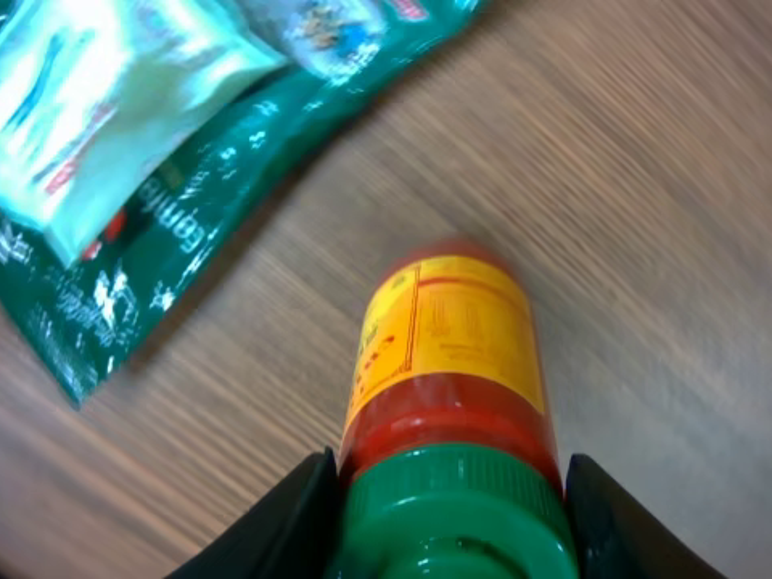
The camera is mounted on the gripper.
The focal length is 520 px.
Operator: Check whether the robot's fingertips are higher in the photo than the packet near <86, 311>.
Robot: no
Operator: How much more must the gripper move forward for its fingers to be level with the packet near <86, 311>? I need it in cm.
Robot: 13.4
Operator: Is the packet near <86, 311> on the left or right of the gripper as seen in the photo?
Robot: left
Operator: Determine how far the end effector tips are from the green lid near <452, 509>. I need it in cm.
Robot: 2.3
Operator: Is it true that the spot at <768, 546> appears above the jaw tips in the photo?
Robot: no
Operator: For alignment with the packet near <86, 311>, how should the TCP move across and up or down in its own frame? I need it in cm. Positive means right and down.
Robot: (-16.4, 3.5)
